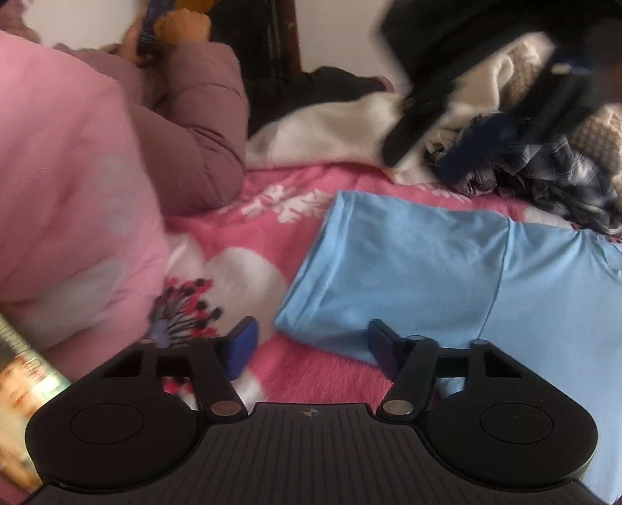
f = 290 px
the pink floral blanket seen at (272, 233) depth value (meters): 0.252
the light blue T-shirt seen at (420, 268) depth value (meters): 0.203
point (502, 295) depth value (meters): 0.173
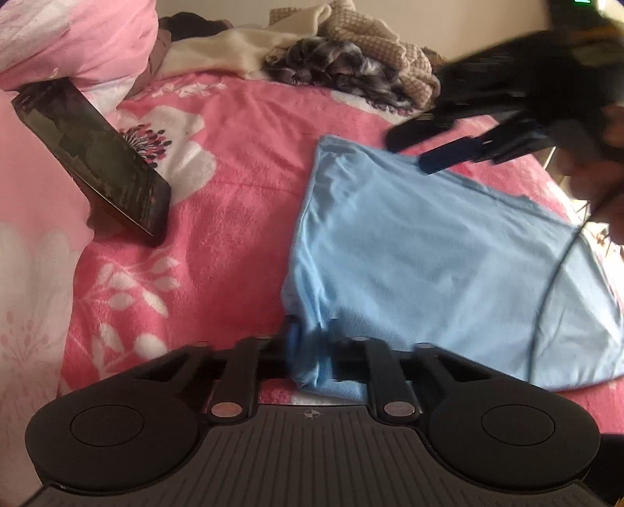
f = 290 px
the bed seen at (242, 163) depth value (meters): 0.264
the blue garment seen at (429, 253) depth value (meters): 0.228
point (155, 134) depth value (meters): 0.278
